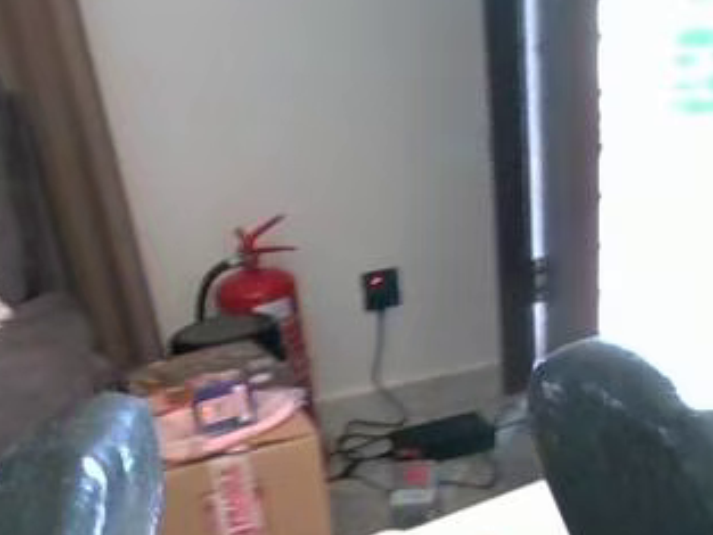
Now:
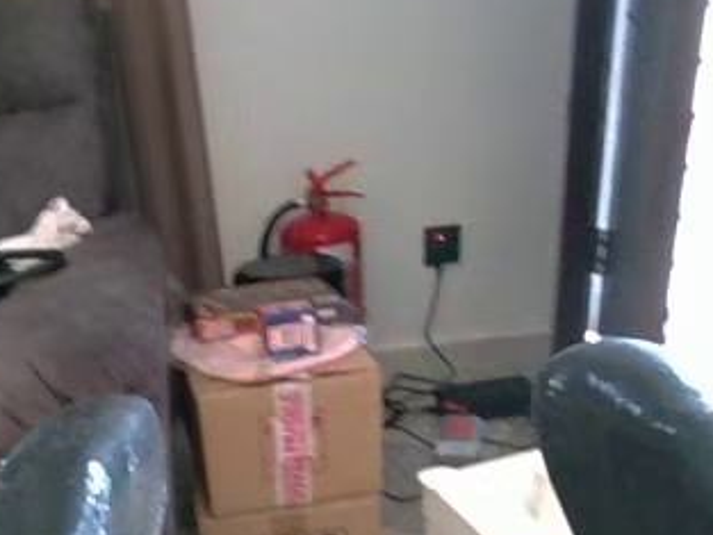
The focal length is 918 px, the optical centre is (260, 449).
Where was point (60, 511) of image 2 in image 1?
on the gripper
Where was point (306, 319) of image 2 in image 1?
[237, 390]
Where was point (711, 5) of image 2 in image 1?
[602, 39]
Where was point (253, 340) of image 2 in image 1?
[187, 415]
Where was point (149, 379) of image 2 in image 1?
hidden
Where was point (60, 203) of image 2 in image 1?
out of view
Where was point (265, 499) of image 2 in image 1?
out of view
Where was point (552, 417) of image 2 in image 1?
on the gripper
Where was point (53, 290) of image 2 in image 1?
out of view
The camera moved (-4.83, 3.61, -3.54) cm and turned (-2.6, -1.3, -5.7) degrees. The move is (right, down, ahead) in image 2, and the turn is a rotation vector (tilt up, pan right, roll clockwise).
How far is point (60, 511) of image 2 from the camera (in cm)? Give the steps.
Same point in image 1: it moves with the camera, so can't triangulate
Estimated depth ~ 6.9 cm
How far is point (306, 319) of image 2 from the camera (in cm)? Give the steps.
Same point in image 1: (237, 390)
Lens distortion: small
Without the rotation = (237, 390) rotated by (2.6, 1.3, 5.7) degrees = (266, 347)
Disparity in x = 266 - 306 = -40 px
Pixels from centre = 266 - 260 = 6 px
Depth = (focal length * move right - pixels from centre * move ahead) / disparity = (918 * (-4.83) - 6 * (-3.54)) / (-40) = (-4433.94 - (-21.24)) / (-40) = -4412.7 / (-40) = 110.3 cm
